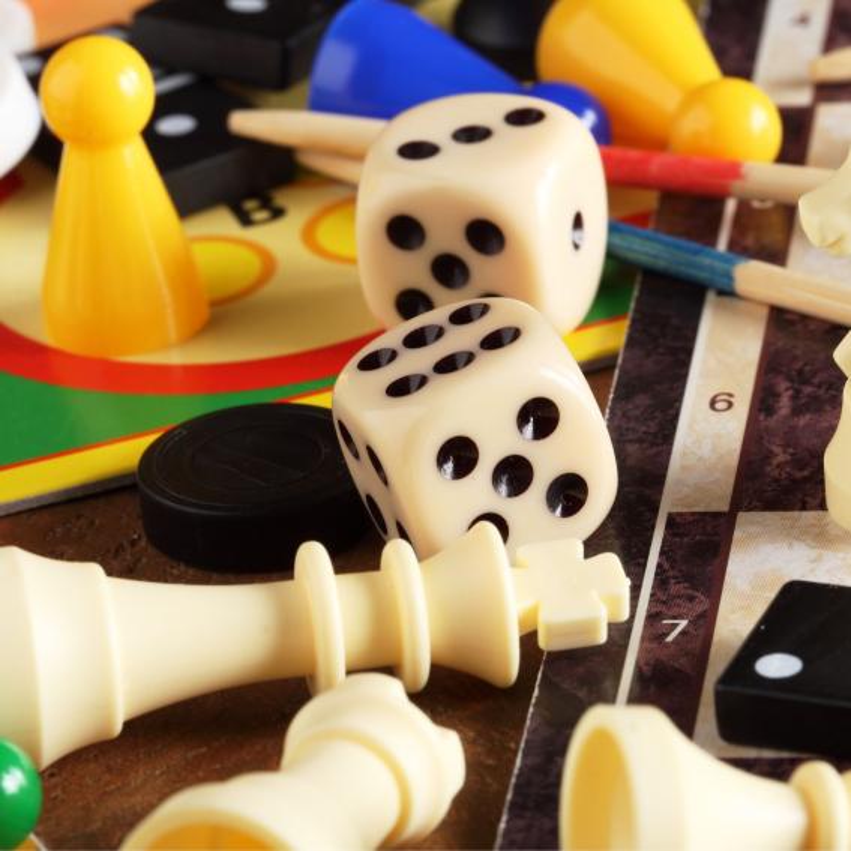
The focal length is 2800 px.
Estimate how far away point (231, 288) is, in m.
0.231
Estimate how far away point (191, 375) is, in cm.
21.7
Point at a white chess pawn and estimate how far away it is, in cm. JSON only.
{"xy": [326, 782], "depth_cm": 16.2}
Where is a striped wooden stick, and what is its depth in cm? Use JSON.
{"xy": [616, 159], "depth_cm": 23.4}
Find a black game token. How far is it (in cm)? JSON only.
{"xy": [249, 488], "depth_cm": 19.4}
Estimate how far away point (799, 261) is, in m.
0.224
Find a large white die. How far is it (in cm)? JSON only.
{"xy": [475, 428], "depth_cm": 18.5}
